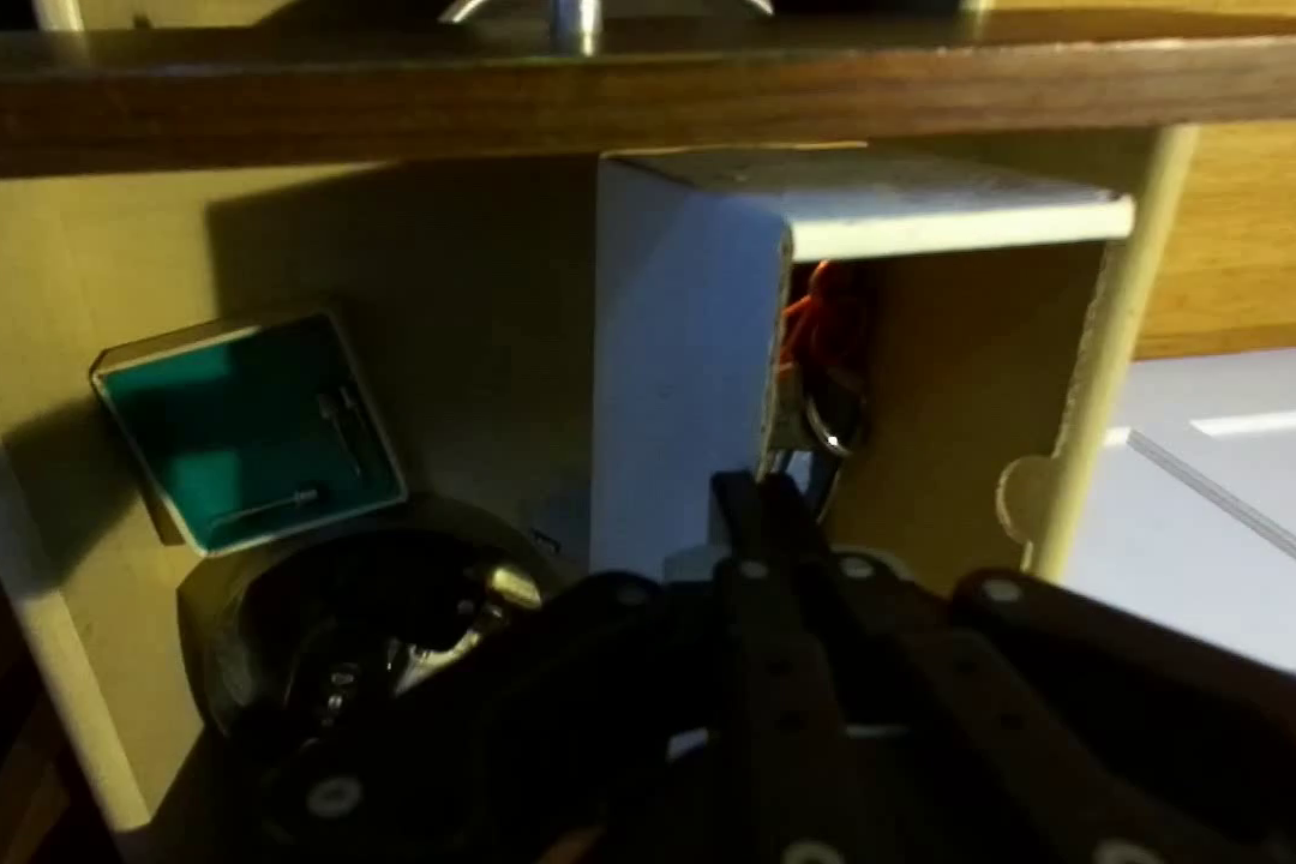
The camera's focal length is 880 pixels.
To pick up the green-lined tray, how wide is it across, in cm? ~7.3 centimetres
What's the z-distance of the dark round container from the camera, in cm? ~31.4 centimetres
